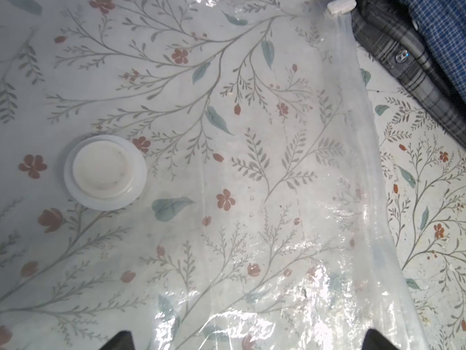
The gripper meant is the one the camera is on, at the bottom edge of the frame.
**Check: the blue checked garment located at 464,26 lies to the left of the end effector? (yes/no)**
No

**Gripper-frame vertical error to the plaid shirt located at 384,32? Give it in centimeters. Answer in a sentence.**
It's 13.2 cm up in the gripper's frame.

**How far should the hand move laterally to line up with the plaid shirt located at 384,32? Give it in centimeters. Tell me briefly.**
Probably 15.4 cm right.

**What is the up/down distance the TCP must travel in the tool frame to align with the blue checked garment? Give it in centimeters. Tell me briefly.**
Should be 13.3 cm up.

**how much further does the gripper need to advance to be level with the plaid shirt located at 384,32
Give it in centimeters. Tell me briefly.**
25.6 cm from the fingertips.

